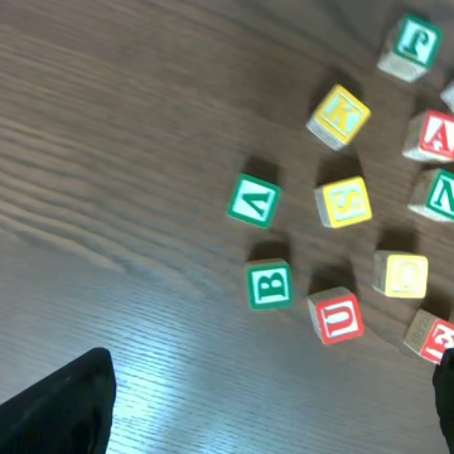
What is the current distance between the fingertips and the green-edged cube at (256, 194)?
19.2 centimetres
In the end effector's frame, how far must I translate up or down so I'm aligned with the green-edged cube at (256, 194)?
down 3.0 centimetres
